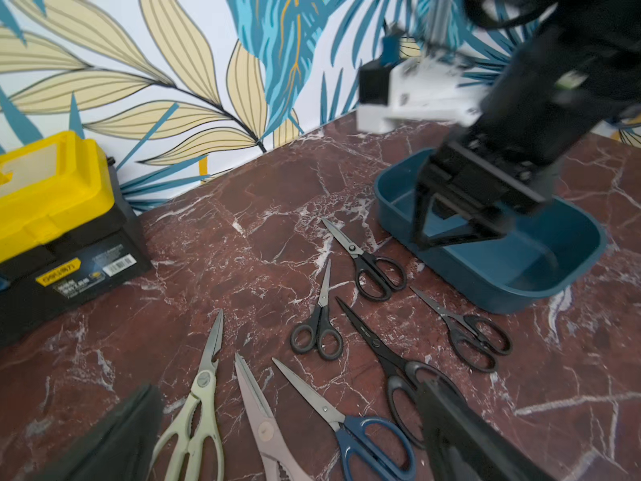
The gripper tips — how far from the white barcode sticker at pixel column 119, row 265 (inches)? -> 15.9
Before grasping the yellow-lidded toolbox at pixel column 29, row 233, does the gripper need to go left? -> yes
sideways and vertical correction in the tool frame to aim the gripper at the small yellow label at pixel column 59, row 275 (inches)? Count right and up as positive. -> [-12.4, -4.7]
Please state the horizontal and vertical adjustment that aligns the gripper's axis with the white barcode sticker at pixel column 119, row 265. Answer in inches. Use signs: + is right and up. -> [-10.1, -5.1]
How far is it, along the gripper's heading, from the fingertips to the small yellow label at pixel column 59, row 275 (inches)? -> 9.7
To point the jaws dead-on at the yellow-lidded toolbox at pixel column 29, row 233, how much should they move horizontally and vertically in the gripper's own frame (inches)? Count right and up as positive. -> [-11.8, -1.9]
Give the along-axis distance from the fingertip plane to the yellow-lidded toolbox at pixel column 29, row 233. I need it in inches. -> 8.6
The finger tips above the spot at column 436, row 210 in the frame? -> no
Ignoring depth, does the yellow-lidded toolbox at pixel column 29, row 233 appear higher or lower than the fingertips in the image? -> higher
